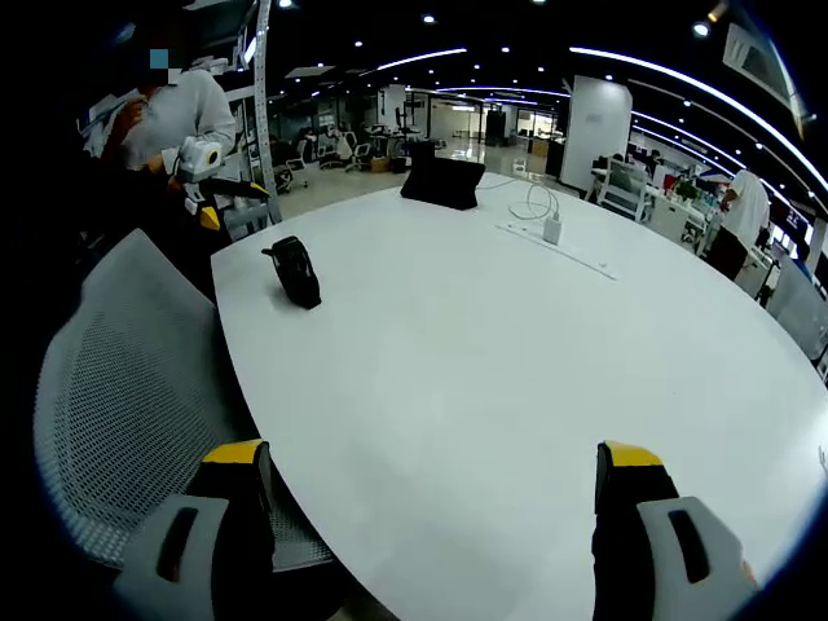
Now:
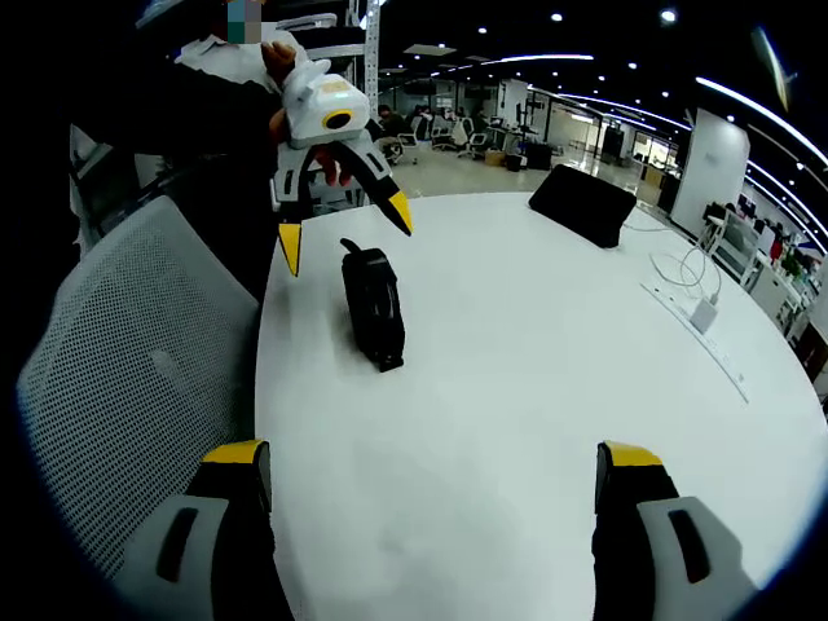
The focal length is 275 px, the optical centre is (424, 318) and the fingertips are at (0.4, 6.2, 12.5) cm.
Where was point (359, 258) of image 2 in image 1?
[281, 244]
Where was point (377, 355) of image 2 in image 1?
[304, 299]
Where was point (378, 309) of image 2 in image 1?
[299, 267]
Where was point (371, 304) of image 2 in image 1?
[294, 263]
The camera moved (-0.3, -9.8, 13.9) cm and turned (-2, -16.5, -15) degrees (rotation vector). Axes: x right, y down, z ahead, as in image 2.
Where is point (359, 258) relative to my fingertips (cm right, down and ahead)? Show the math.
In image 1: (281, 244)
Lens distortion: too large to triangulate
Depth by eye ≈ 23.8 cm
Right of the camera ≈ -5.9 cm
Down from the camera ≈ -5.4 cm
Offset = (right, down, depth) − fingertips = (-5.9, -5.4, 23.8) − (0.4, 6.2, 12.5) = (-6.3, -11.6, 11.3) cm
Would closing now pinch that exact spot? no
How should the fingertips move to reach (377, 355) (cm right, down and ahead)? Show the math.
In image 1: (304, 299)
Lens distortion: small
Without the rotation = (304, 299) rotated by (2, 16.5, 15) degrees = (398, 273)
Disparity in y = 273 − 355 = -82 px
Pixels from centre = 273 − 318 = -45 px
Depth = (focal length × move down − pixels from centre × move ahead) ÷ disparity = (275 × (-9.8) − (-45) × 13.9) ÷ (-82) = (-2695 − (-625.5)) ÷ (-82) = -2069.5 ÷ (-82) = 25.2 cm
Right of the camera = (x − centre x) × depth ÷ focal length = (377 − 424) × 25.2 ÷ 275 = -4.3 cm
Down from the camera = (y − centre y) × depth ÷ focal length = (355 − 318) × 25.2 ÷ 275 = 3.4 cm
Offset = (right, down, depth) − fingertips = (-4.3, 3.4, 25.2) − (0.4, 6.2, 12.5) = (-4.7, -2.8, 12.7) cm
Would closing now pinch that exact spot? no
